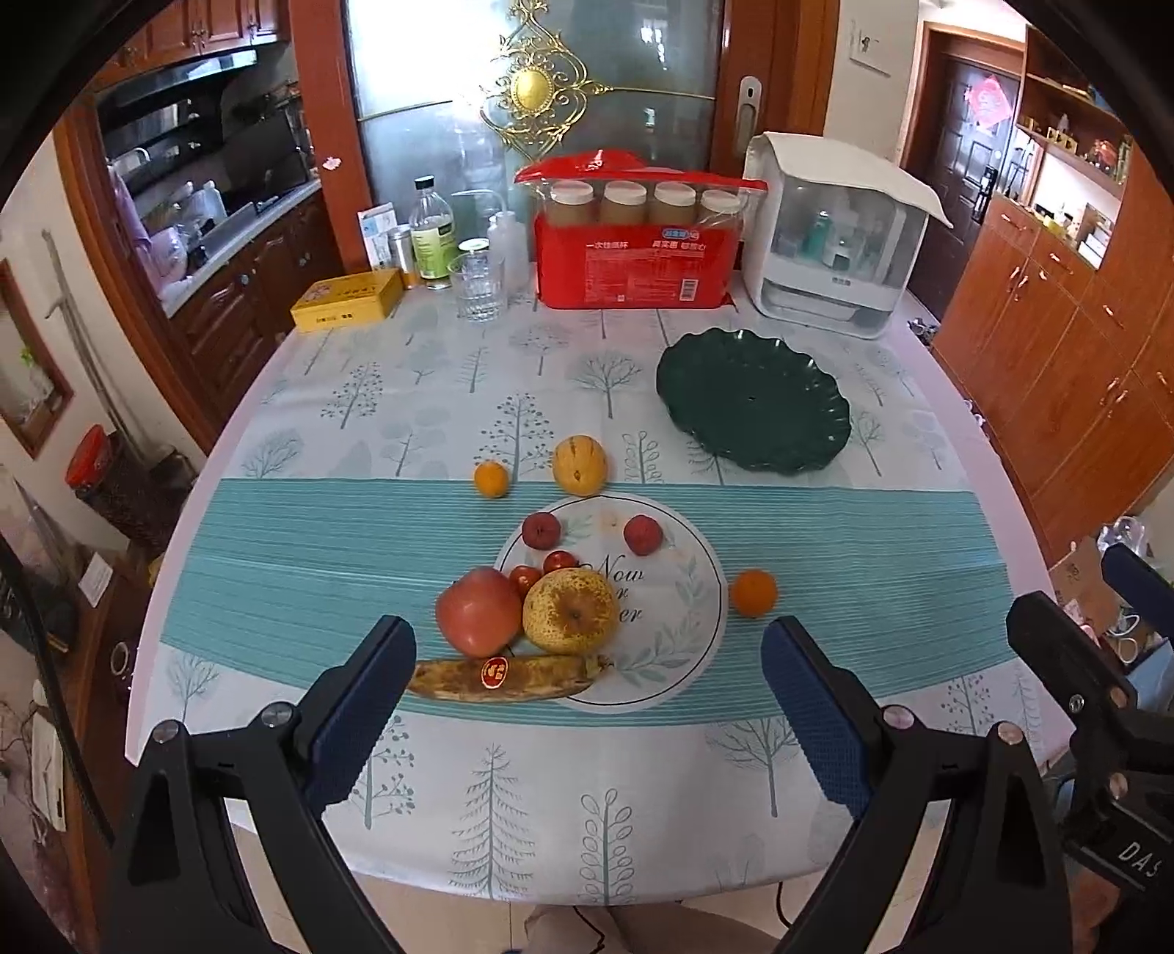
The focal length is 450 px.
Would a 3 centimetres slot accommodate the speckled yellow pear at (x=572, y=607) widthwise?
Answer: no
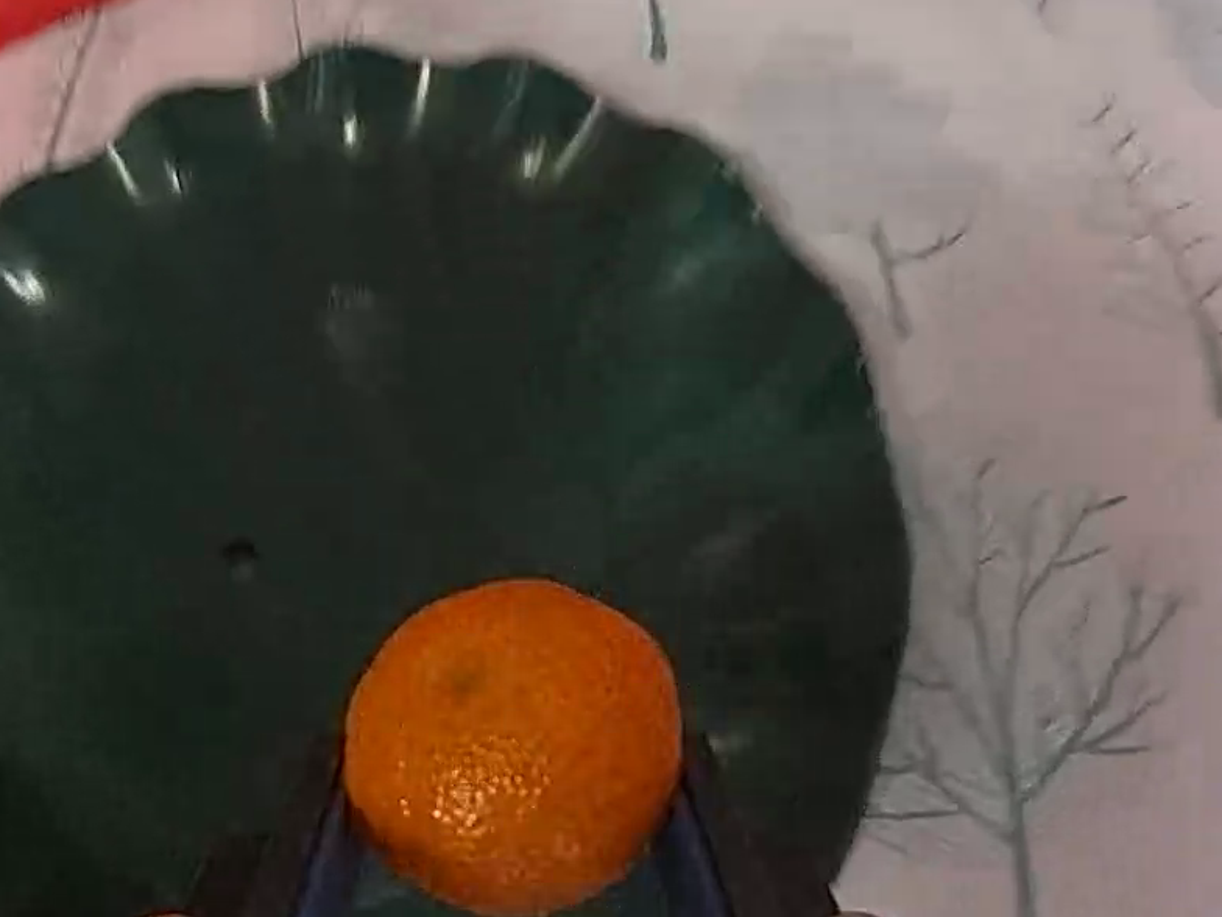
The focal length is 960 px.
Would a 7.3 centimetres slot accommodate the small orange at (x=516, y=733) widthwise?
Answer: yes
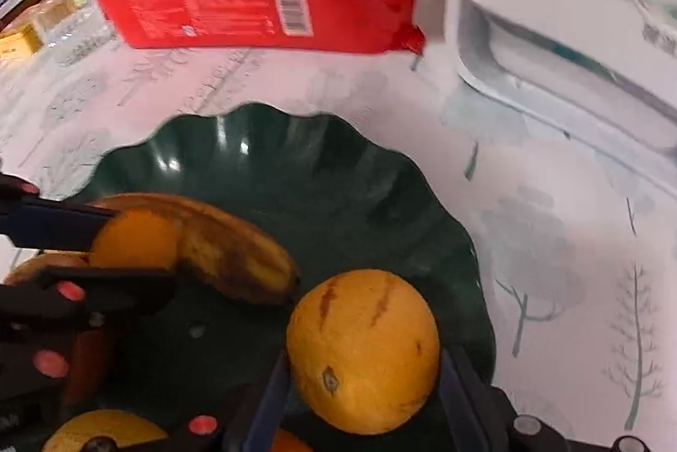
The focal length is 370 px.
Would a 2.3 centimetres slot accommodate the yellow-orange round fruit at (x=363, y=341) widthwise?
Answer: no
